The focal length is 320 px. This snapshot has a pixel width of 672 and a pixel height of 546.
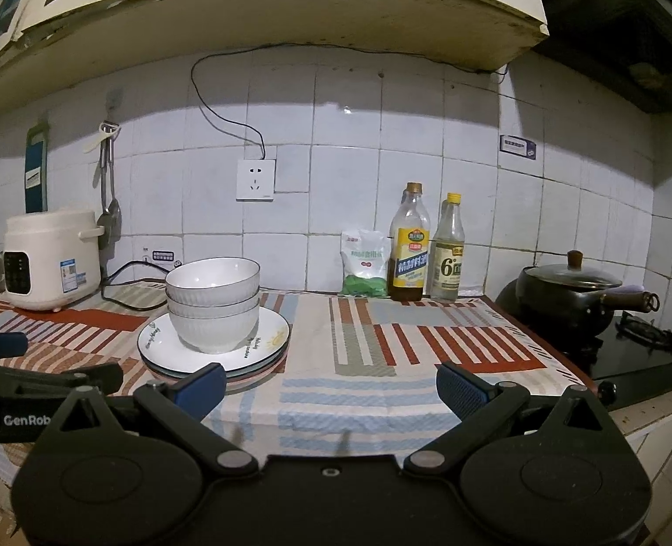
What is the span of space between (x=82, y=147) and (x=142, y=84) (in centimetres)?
24.2

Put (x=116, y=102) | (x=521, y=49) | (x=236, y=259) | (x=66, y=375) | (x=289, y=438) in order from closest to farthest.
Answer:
(x=66, y=375)
(x=289, y=438)
(x=236, y=259)
(x=521, y=49)
(x=116, y=102)

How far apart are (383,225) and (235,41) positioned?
1.847 ft

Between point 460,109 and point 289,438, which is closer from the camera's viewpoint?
point 289,438

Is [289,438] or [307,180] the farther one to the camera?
[307,180]

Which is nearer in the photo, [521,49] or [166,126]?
[521,49]

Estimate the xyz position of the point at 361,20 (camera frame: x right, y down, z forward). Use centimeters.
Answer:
(5.2, -49.9, 49.9)

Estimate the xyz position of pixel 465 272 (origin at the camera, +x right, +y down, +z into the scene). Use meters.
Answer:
(0.326, -0.004, 0.779)

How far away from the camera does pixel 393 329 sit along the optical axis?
1.832 ft

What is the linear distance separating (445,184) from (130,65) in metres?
0.86

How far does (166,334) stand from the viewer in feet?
1.34

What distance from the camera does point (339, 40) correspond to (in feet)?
1.95

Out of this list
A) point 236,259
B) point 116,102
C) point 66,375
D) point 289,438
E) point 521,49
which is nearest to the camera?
point 66,375

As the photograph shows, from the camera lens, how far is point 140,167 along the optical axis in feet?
2.22

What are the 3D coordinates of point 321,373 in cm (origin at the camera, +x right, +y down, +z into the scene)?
(-1.8, 12.9, 40.8)

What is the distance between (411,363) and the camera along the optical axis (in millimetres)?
438

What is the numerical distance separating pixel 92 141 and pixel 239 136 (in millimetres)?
432

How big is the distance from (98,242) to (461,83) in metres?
0.99

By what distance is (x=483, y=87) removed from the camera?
0.67 m

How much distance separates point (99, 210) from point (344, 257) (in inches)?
25.91

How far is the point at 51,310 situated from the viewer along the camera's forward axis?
50.9cm

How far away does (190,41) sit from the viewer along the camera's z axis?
1.788 feet

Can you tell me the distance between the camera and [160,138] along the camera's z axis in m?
0.66
